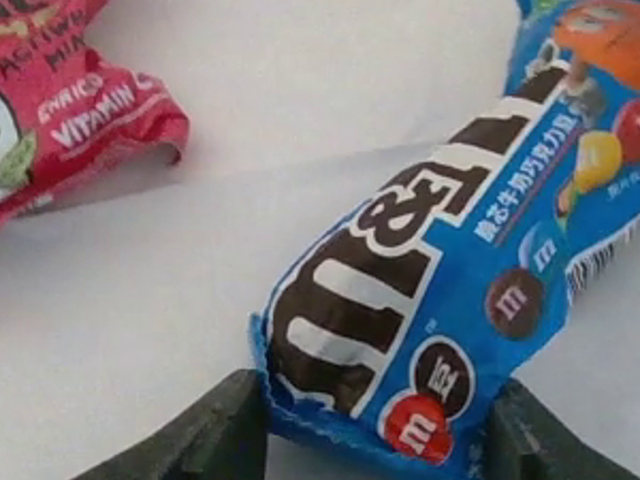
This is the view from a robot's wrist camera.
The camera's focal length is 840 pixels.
**Pixel (583, 99) — depth in cm? Tell me briefly.**
Close to 14.8 cm.

**Between pixel (425, 86) and pixel (257, 306), how far is it in cm? Tell me briefly.**
~6.7 cm

**If you measured from the camera, would pixel (425, 86) or pixel (400, 417) be closer? Tell me briefly.**
Should be pixel (400, 417).

